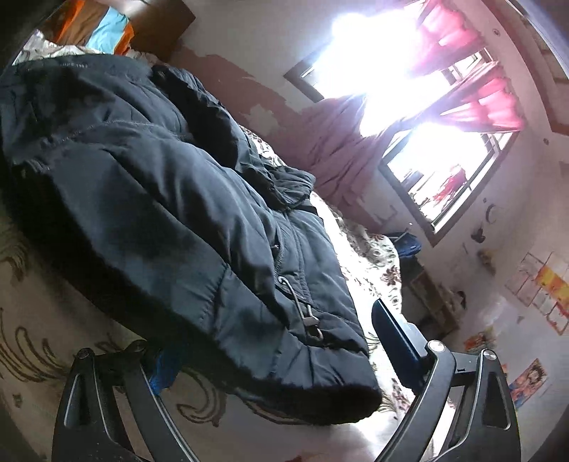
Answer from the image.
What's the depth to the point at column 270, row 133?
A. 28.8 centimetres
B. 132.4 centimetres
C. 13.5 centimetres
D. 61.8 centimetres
B
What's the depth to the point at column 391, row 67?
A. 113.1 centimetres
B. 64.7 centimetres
A
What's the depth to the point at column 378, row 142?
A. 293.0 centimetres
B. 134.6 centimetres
B
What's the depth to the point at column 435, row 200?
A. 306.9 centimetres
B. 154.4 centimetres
B
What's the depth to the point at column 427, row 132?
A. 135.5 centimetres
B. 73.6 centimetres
A
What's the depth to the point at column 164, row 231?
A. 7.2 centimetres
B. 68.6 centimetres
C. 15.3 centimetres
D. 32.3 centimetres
A
